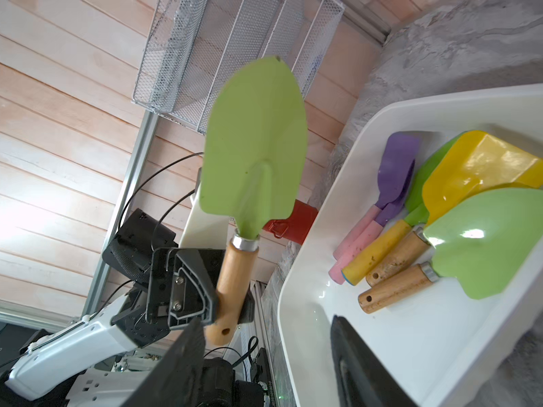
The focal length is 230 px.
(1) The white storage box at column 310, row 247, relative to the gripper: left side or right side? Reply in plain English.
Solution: To grasp the white storage box at column 310, row 247, the jaws have to slide right.
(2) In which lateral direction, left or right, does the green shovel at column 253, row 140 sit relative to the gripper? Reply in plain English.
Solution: From the hand's current position, the green shovel at column 253, row 140 is to the left.
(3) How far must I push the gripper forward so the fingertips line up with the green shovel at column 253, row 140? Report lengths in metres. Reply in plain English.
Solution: Only counting the approach direction, the green shovel at column 253, row 140 is forward of the fingertip plane by 0.065 m.
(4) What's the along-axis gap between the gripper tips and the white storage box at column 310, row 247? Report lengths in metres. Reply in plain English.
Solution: The remaining forward travel before the fingers are even with the white storage box at column 310, row 247 is 0.242 m.
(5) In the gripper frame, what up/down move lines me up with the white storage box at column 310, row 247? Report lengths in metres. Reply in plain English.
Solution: For the arm to point straight at the white storage box at column 310, row 247, its up/down shift in the tool frame is 0.143 m down.
